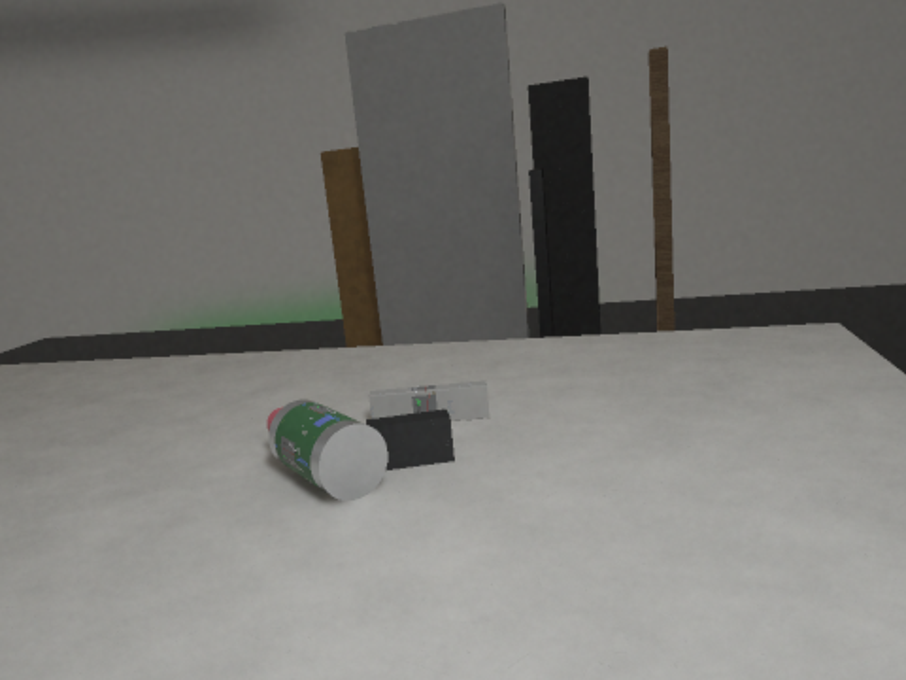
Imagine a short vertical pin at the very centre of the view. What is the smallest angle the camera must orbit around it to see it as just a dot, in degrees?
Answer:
77
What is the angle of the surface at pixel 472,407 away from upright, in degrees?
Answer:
0
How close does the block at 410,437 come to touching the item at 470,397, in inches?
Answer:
3.2
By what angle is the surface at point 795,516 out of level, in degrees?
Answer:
0
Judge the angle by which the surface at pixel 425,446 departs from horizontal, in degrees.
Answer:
90
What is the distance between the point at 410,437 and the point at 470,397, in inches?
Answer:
4.9
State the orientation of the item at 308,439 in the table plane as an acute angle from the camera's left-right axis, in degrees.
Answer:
54
